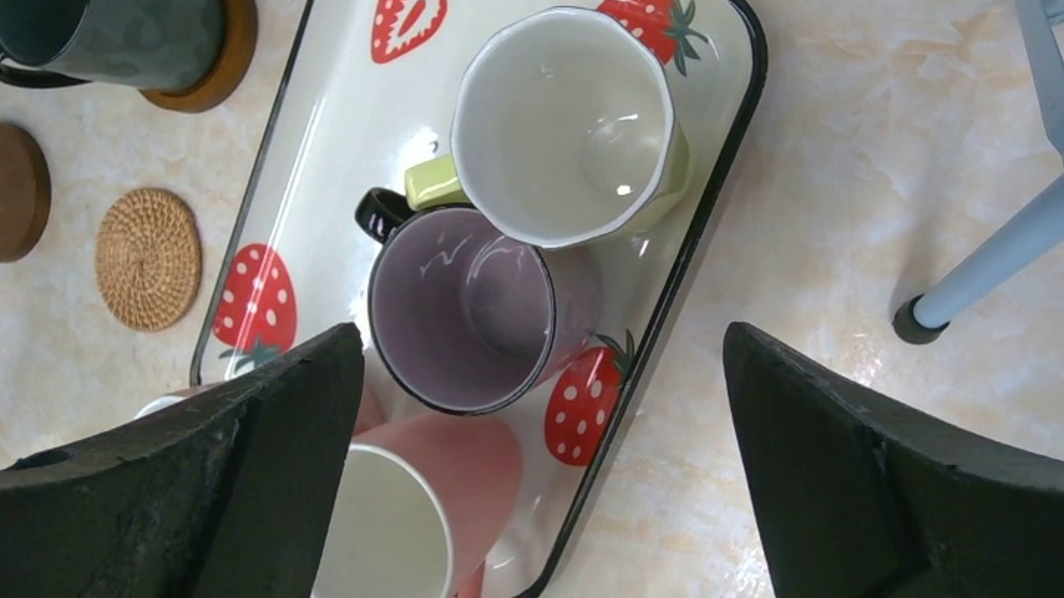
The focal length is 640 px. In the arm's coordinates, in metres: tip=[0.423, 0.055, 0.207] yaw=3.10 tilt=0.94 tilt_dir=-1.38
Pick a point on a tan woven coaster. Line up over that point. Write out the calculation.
Tan woven coaster: at (148, 251)
Where the gripper would land: (659, 302)
Gap right in the image: about -0.354 m
Gap up in the image: about 0.028 m
Image right, in the arm's axes = (cos(yaw), sin(yaw)) = (cos(3.10), sin(3.10)) = (-0.999, 0.042)
Image up, in the arm's axes = (-sin(yaw), cos(yaw)) = (-0.042, -0.999)
Move = gap right * image right + gap up * image up = -0.354 * (-0.999, 0.042) + 0.028 * (-0.042, -0.999) = (0.352, -0.043) m
Goal = tip + move = (0.423, 0.055) + (0.352, -0.043) = (0.775, 0.012) m
Distance to move = sqrt(0.352^2 + (-0.043)^2) = 0.355 m
Already lined up (within 0.02 m)? 0.355 >= 0.02, so no
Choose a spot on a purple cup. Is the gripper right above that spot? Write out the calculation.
Purple cup: at (483, 301)
Where the gripper would land: (659, 302)
Gap right in the image: about -0.096 m
Gap up in the image: about -0.001 m
Image right, in the arm's axes = (cos(yaw), sin(yaw)) = (cos(3.10), sin(3.10)) = (-0.999, 0.042)
Image up, in the arm's axes = (-sin(yaw), cos(yaw)) = (-0.042, -0.999)
Move = gap right * image right + gap up * image up = -0.096 * (-0.999, 0.042) + (-0.001) * (-0.042, -0.999) = (0.096, -0.003) m
Goal = tip + move = (0.423, 0.055) + (0.096, -0.003) = (0.519, 0.052) m
Distance to move = sqrt(0.096^2 + (-0.003)^2) = 0.096 m
Lined up (within 0.02 m)? 0.096 >= 0.02, so no
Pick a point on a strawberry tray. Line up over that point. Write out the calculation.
Strawberry tray: at (369, 81)
Where the gripper would land: (659, 302)
Gap right in the image: about -0.173 m
Gap up in the image: about 0.128 m
Image right, in the arm's axes = (cos(yaw), sin(yaw)) = (cos(3.10), sin(3.10)) = (-0.999, 0.042)
Image up, in the arm's axes = (-sin(yaw), cos(yaw)) = (-0.042, -0.999)
Move = gap right * image right + gap up * image up = -0.173 * (-0.999, 0.042) + 0.128 * (-0.042, -0.999) = (0.167, -0.135) m
Goal = tip + move = (0.423, 0.055) + (0.167, -0.135) = (0.590, -0.080) m
Distance to move = sqrt(0.167^2 + (-0.135)^2) = 0.215 m
Already lined up (within 0.02 m)? 0.215 >= 0.02, so no
